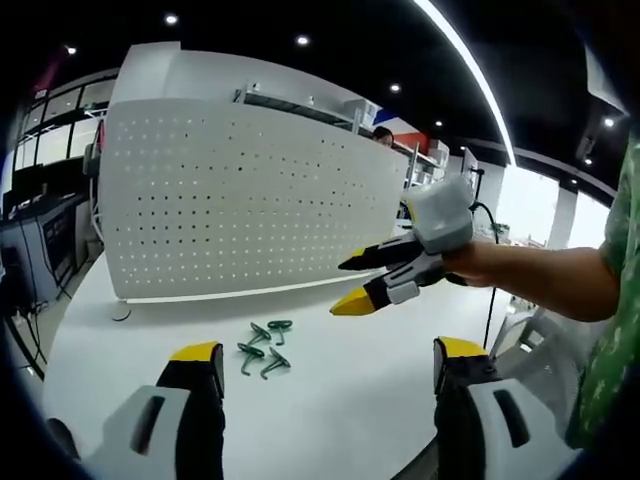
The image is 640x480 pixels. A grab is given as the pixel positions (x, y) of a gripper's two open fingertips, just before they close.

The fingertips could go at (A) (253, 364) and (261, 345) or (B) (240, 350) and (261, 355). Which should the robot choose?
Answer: A

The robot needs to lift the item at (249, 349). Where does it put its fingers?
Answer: [[241, 363], [245, 340]]

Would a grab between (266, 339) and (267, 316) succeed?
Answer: No

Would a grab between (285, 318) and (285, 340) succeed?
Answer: Yes

